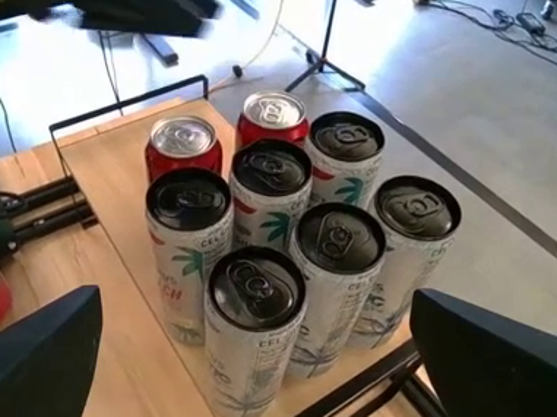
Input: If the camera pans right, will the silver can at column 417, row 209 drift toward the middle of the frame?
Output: Yes
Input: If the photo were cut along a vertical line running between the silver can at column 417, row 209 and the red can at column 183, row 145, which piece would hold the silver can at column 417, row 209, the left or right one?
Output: Right
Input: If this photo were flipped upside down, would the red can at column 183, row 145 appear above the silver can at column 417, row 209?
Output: No
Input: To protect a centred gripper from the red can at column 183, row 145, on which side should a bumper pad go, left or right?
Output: Left
